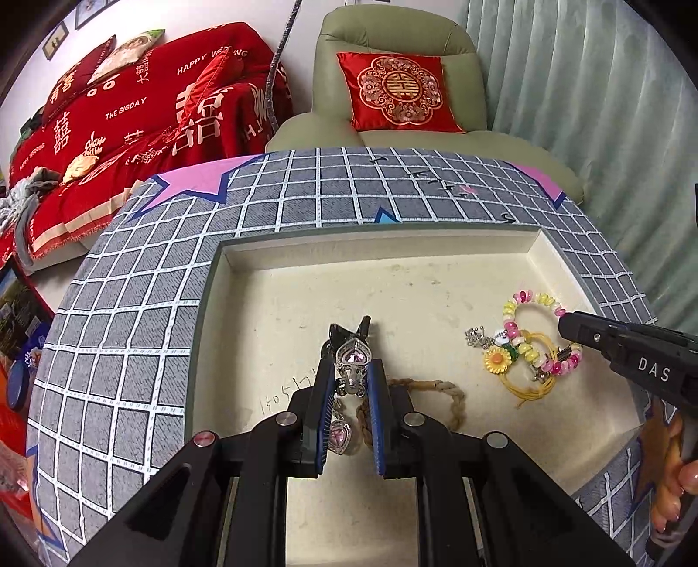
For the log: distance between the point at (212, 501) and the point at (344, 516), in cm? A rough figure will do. Estimated: 9 cm.
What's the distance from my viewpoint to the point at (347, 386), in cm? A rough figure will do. Maybe 13 cm.
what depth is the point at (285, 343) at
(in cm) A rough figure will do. Roughly 16 cm.
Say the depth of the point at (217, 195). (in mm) 284 mm or so.
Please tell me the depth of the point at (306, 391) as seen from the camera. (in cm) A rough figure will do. I'd estimate 10 cm.
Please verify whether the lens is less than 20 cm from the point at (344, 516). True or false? True
